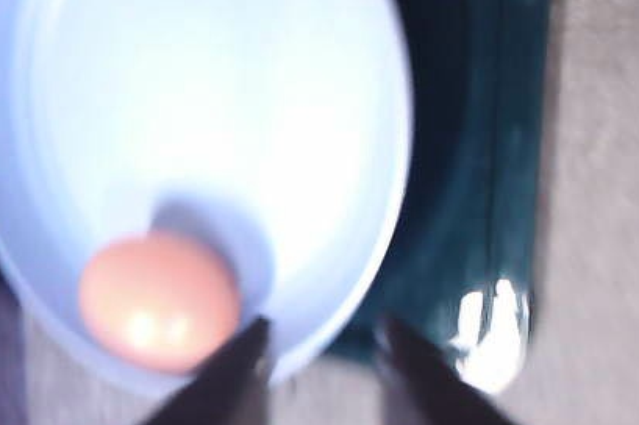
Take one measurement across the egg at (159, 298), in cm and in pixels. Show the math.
Actual size: about 4.7 cm
Edges: (129, 359), (189, 239)
Size in the image = sqrt((189 - 129)^2 + (359 - 239)^2) = 134 px
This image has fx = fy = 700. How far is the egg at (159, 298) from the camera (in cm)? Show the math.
Depth = focal length * actual size / size in the image = 700 * 4.7 / 134 = 24.6 cm
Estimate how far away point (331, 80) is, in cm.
22.4
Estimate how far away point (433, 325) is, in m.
0.23
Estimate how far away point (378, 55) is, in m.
0.21
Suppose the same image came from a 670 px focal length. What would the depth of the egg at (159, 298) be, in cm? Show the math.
Depth = focal length * actual size / size in the image = 670 * 4.7 / 134 = 23.5 cm
